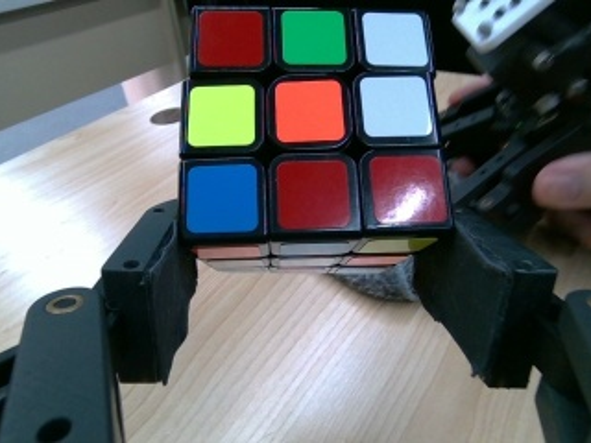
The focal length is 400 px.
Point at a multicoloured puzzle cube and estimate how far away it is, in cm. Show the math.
Location: (313, 187)
Edge pixels: (181, 140), (438, 140)
Size in pixels = 438 − 181 = 257 px
Physical size ≈ 5.7 cm
Distance from the camera = focal length × physical size / size in pixels = 400 × 5.7 / 257 = 8.9 cm
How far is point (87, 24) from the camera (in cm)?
152.6
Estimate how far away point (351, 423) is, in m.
0.178
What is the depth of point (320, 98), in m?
0.089
